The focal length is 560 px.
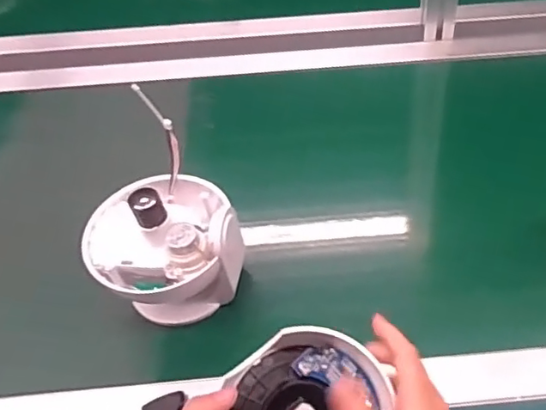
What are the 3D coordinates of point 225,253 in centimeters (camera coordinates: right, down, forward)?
(-3.5, 3.9, 45.3)

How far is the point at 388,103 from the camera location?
2.576 feet

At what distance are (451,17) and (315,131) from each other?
0.22 metres

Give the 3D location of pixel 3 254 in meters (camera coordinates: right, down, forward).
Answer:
(-0.305, 0.060, 0.702)

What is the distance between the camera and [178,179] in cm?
51.0

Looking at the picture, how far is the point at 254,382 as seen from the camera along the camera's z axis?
37.8 centimetres

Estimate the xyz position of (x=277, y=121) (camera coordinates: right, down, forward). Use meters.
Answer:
(0.010, -0.101, 0.696)

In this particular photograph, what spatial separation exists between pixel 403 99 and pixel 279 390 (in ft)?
1.76

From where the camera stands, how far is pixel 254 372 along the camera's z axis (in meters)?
0.38

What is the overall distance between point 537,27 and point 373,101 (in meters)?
0.25

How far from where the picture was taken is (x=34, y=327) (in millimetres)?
775

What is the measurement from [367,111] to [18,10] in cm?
89.9

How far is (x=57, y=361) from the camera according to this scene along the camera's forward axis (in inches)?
32.13

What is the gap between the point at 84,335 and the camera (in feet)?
2.70

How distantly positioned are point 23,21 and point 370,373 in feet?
4.03

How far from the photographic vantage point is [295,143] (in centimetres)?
71.5

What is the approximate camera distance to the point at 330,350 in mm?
375
